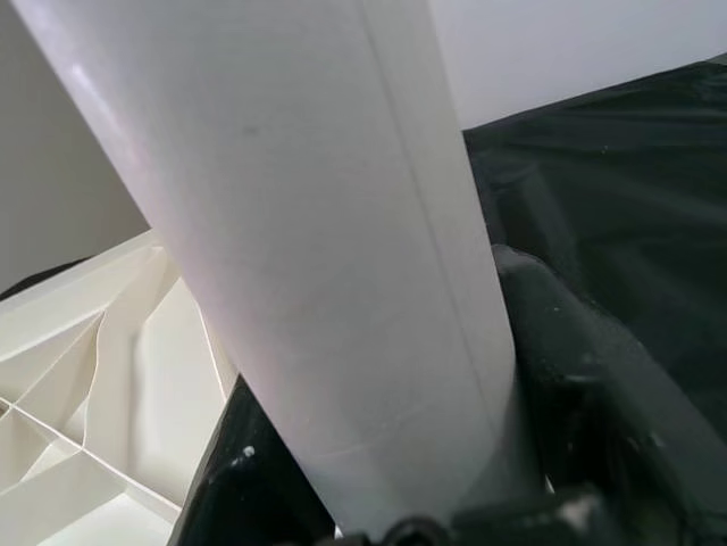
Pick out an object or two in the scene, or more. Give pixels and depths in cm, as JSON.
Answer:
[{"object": "leg", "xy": [318, 228], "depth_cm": 6.3}]

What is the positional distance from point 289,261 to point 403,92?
0.029 metres

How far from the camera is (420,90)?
6.9cm

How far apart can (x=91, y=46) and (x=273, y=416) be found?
0.051m

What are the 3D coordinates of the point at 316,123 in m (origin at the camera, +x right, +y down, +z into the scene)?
(-0.006, -0.019, 0.060)

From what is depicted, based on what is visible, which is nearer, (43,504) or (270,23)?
(270,23)

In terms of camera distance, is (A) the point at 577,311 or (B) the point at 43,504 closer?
(A) the point at 577,311

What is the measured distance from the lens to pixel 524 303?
0.211ft

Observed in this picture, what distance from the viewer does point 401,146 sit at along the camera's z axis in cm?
6.7

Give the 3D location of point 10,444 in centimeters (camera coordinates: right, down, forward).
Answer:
(-25.3, 12.7, 32.7)

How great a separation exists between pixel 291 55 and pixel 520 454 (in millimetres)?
60

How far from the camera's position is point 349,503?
6.2cm

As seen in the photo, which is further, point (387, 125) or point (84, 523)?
point (84, 523)

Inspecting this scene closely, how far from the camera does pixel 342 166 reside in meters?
0.063

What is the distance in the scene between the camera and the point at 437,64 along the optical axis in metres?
0.072

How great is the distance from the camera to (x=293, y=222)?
63 millimetres

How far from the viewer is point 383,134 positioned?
0.065m

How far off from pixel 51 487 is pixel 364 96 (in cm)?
33.2
